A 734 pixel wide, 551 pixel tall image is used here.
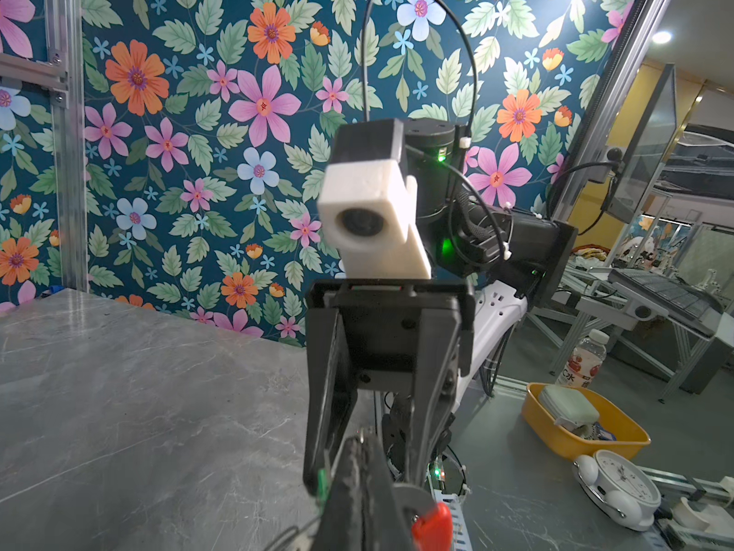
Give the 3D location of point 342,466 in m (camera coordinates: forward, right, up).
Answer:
(0.078, -0.006, -0.045)

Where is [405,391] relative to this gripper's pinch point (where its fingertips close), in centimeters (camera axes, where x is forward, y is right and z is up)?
(10.5, 2.6, -1.8)

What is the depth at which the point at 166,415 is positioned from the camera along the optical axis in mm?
472

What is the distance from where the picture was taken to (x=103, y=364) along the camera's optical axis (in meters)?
0.520

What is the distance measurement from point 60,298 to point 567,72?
111.0cm

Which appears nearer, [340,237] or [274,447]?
[340,237]

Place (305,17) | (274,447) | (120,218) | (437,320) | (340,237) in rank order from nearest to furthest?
(340,237) → (437,320) → (274,447) → (305,17) → (120,218)

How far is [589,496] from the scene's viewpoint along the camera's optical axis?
554mm

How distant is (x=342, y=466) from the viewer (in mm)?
78

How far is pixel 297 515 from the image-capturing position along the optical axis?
402 mm

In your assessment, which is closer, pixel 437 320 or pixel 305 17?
pixel 437 320

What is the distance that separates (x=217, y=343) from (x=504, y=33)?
808mm

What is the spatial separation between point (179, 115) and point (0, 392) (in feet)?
1.702

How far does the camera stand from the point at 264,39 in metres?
0.586

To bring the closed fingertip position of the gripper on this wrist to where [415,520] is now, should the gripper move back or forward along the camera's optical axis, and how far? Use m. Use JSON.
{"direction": "back", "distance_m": 0.028}

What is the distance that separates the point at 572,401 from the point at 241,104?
91.0 cm

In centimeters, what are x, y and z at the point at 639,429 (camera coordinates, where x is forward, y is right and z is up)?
(68.5, 60.6, -31.9)

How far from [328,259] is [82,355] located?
1.560 ft

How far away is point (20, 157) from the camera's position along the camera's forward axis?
55.6 cm

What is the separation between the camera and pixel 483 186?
676 millimetres

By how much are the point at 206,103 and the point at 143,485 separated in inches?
24.34

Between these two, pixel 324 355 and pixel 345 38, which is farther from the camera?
pixel 345 38

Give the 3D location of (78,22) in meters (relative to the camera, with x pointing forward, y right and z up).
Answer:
(0.570, -0.536, 0.441)

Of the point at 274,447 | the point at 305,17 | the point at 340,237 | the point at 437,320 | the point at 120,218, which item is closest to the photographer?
the point at 340,237

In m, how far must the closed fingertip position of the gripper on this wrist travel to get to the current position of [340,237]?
0.078

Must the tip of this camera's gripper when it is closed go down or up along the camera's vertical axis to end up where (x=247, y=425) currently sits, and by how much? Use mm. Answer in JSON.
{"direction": "down", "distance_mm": 177}

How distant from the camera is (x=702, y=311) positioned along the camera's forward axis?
1.744 ft
